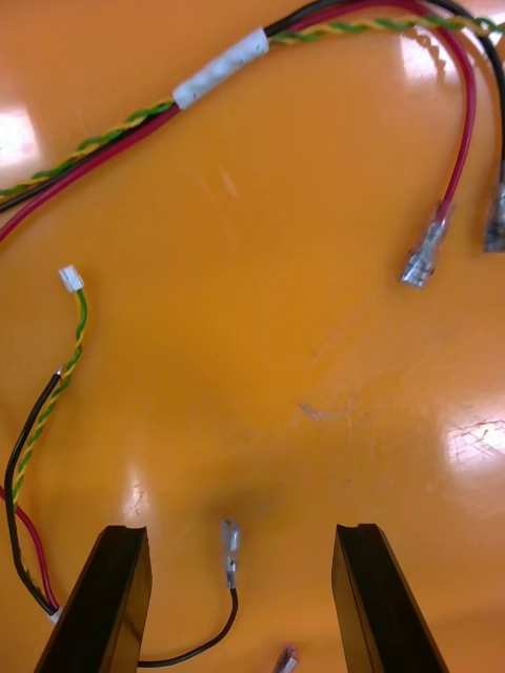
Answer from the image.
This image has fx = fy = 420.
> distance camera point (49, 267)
10.7 centimeters
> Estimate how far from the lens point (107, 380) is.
11.8 centimeters
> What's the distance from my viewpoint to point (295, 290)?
11.2 centimeters
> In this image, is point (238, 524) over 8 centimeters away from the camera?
yep
